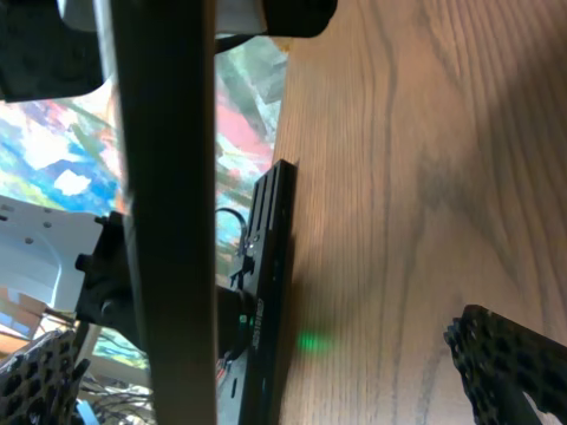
Along the camera's viewing axis, pixel x=331, y=366 is 27.2 cm out.
Between pixel x=437, y=313 and pixel x=331, y=366, the distance is 9.0 cm.
The offset in depth of pixel x=519, y=84 relative to pixel x=60, y=388 is 15.5 cm.
In the comparison between pixel x=437, y=313 and pixel x=443, y=129, the closer to the camera is pixel x=437, y=313.
The camera sees pixel x=380, y=21 at a depth of 43.2 cm.
Pixel x=401, y=184 sits 29.2 cm from the camera.
